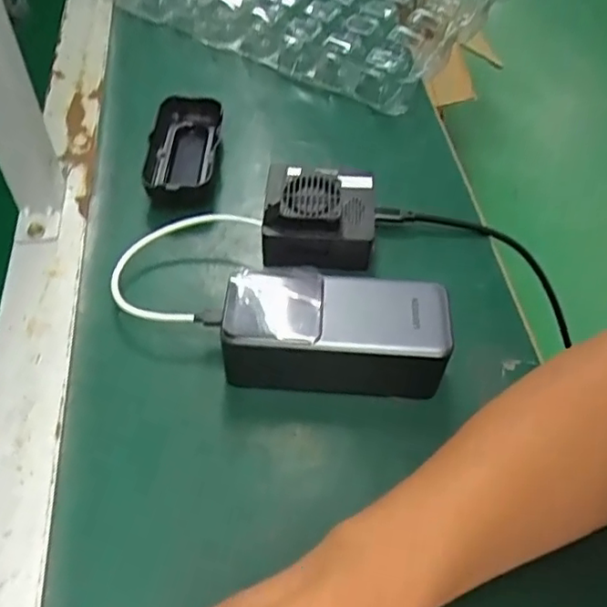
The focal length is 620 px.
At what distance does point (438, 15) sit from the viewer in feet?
1.876

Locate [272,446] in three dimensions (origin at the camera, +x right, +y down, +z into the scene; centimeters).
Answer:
(-1.9, 8.4, 36.4)

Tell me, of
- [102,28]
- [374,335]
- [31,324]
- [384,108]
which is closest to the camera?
[374,335]

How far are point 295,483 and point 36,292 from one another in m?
0.211

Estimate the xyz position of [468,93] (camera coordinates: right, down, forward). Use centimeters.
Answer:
(34.8, -44.2, 130.0)

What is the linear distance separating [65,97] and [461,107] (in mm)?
944

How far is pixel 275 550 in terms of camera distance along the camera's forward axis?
33.6 centimetres

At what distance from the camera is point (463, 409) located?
38.1 cm

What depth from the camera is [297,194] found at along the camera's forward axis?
0.409 m

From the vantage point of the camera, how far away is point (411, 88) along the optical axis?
527 mm

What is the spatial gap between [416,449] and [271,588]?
0.486 feet

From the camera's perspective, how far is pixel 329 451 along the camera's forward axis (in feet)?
1.189

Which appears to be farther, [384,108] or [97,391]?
[384,108]

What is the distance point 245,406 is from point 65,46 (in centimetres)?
40.9

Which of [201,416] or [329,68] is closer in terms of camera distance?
[201,416]

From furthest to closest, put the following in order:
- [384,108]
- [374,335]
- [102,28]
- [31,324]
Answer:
[102,28] → [384,108] → [31,324] → [374,335]

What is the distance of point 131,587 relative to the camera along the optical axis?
12.52 inches

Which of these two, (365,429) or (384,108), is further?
(384,108)

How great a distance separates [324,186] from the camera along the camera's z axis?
1.357ft

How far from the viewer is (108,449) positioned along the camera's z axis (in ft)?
1.152

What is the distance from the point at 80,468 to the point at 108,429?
0.026m

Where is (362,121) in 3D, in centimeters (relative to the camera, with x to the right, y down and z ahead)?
(5.3, -16.5, 55.9)

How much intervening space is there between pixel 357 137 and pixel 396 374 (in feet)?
0.984
